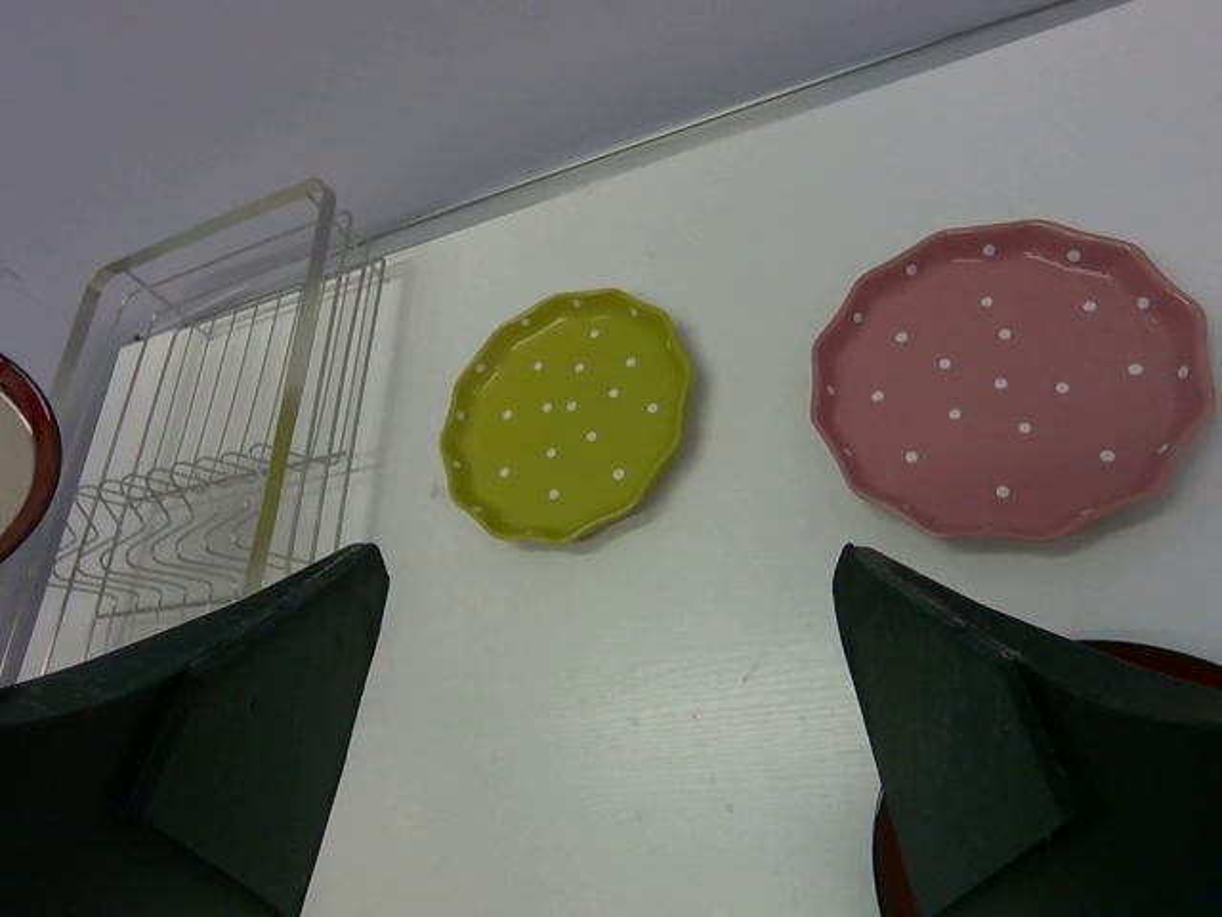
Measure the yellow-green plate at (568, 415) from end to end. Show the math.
Actual size ~ 19.3 cm
Edge pixels: (483, 526), (654, 306)
Apparent size = sqrt((654 - 483)**2 + (526 - 306)**2) = 279 px
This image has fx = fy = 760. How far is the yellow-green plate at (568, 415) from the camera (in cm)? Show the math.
Distance from the camera = focal length * actual size / apparent size = 760 * 19.3 / 279 = 52.6 cm
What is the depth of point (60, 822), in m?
0.064
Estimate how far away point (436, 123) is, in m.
0.615
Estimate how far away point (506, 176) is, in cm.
67.2
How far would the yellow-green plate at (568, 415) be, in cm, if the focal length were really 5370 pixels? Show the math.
Distance from the camera = focal length * actual size / apparent size = 5370 * 19.3 / 279 = 371.5 cm
